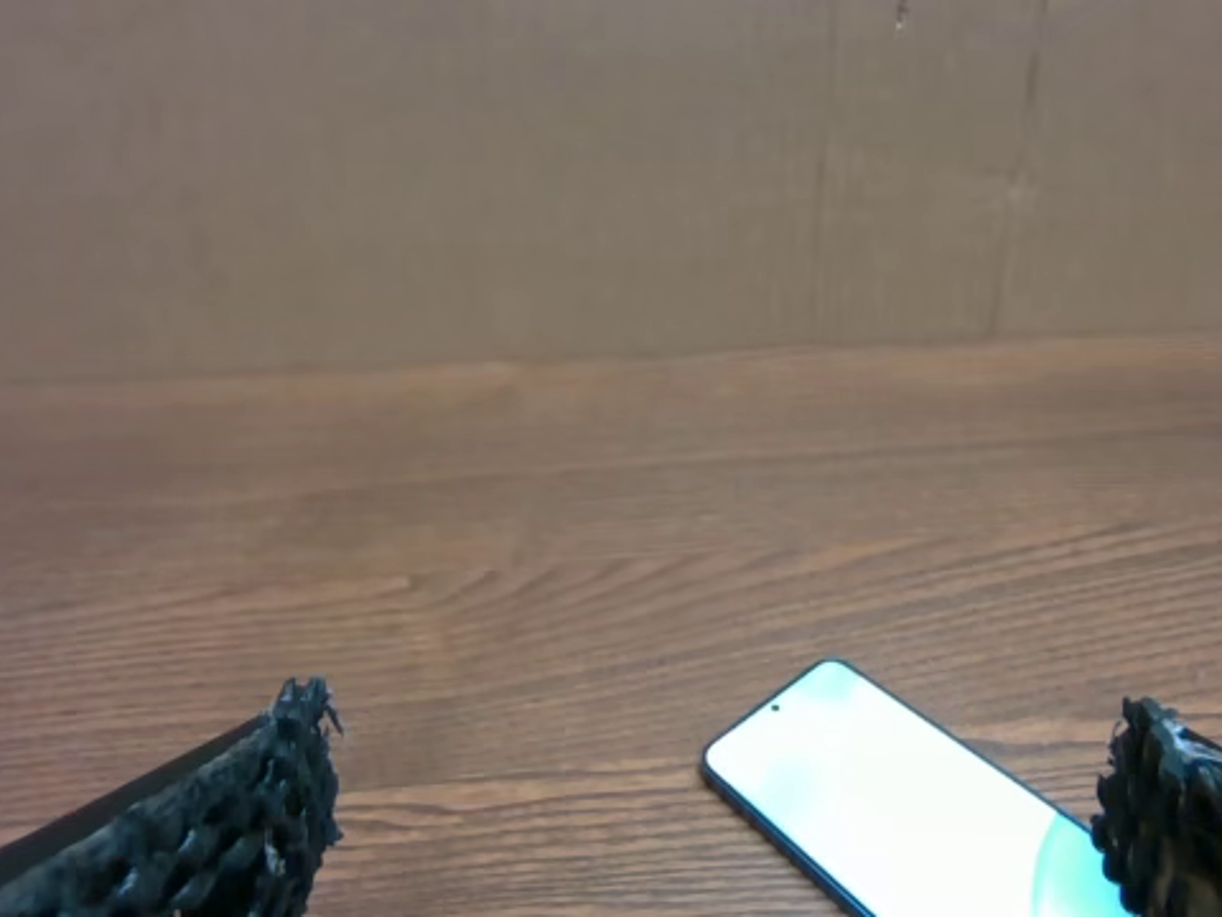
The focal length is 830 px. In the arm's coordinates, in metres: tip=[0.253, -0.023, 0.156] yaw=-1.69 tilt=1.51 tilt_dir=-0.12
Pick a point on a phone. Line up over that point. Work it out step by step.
Phone: pixel (922, 836)
Where the gripper would land: below the image
Gap right in the image ≈ 0.066 m
Gap up in the image ≈ 0.104 m
Image right, in the arm's axes = (cos(yaw), sin(yaw)) = (cos(-1.69), sin(-1.69)) = (-0.119, -0.993)
Image up, in the arm's axes = (-sin(yaw), cos(yaw)) = (0.993, -0.119)
Move = gap right * image right + gap up * image up = 0.066 * (-0.119, -0.993) + 0.104 * (0.993, -0.119) = (0.095, -0.078) m
Goal = tip + move = (0.253, -0.023) + (0.095, -0.078) = (0.348, -0.101) m
Distance to move = sqrt(0.095^2 + (-0.078)^2) = 0.123 m
Lined up before moving (within 0.02 m)? 0.123 >= 0.02, so no
